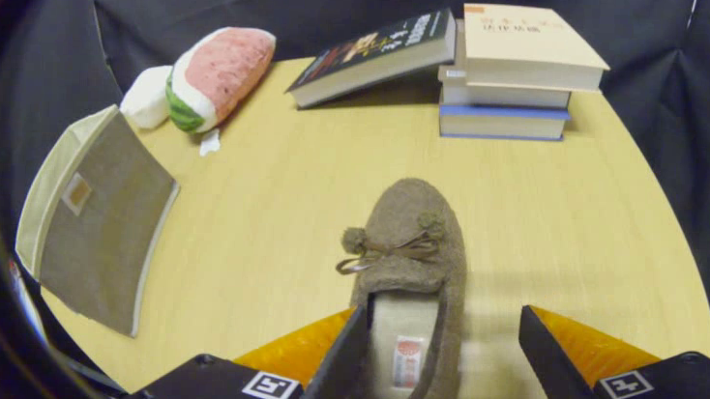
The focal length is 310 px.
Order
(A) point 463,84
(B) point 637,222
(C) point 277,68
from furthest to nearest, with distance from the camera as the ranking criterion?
(C) point 277,68
(A) point 463,84
(B) point 637,222

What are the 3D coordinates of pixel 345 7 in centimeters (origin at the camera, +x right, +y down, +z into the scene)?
(-6.2, -51.0, 60.8)

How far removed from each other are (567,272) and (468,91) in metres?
0.25

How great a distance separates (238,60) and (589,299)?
64.8 centimetres

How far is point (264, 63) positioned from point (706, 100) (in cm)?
99.6

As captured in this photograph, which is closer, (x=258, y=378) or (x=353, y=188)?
(x=258, y=378)

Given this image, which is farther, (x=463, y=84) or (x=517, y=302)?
(x=463, y=84)

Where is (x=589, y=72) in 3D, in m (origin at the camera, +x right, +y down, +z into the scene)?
(0.242, -0.159, 0.238)

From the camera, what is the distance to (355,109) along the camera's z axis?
0.46 metres

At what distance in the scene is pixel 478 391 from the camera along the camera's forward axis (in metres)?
0.17

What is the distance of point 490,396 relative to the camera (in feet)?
0.54

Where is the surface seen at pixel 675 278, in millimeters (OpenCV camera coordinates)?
(276, 97, 159)

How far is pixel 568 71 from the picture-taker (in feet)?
0.82

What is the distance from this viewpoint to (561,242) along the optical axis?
0.23 m

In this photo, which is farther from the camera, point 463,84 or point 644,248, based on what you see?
point 463,84

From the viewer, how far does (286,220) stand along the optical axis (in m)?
0.33

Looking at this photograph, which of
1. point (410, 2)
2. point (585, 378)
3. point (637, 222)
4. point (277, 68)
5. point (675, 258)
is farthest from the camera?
point (277, 68)

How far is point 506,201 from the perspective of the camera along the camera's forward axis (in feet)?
0.92

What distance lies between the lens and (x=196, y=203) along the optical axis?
396 millimetres

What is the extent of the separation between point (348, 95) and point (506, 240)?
1.216 ft

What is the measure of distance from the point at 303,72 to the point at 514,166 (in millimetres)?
402

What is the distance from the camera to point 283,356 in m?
0.10

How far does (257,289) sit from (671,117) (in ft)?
3.14
